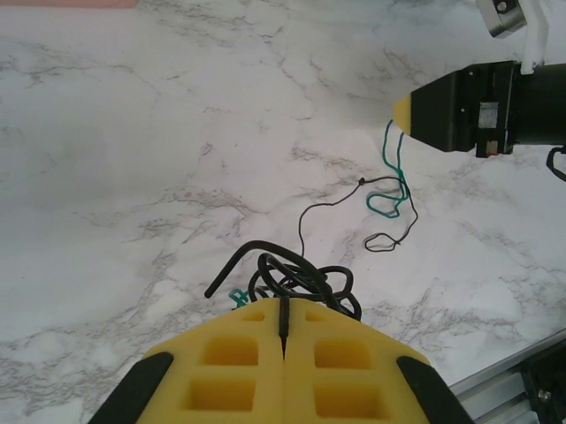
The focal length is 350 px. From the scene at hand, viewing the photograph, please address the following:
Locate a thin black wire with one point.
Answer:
(300, 228)

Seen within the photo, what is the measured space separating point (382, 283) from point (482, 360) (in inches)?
5.83

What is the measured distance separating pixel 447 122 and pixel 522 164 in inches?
10.43

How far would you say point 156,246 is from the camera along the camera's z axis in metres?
0.275

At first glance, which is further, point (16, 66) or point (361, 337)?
point (16, 66)

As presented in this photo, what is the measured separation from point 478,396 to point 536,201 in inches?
10.11

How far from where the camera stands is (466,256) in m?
0.384

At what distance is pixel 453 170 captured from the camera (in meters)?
0.401

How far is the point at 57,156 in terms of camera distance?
0.860 ft

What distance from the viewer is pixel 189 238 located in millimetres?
285

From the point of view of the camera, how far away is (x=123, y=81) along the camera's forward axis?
0.948 ft

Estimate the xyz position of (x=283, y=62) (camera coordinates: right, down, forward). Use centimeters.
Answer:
(0.2, -15.1, 34.7)

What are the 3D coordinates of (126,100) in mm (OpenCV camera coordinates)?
(-130, -93, 287)

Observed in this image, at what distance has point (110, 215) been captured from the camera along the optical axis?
0.267m

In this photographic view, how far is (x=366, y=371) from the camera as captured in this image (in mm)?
61

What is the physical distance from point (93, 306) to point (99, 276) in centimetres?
2.2

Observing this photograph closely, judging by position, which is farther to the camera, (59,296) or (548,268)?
(548,268)
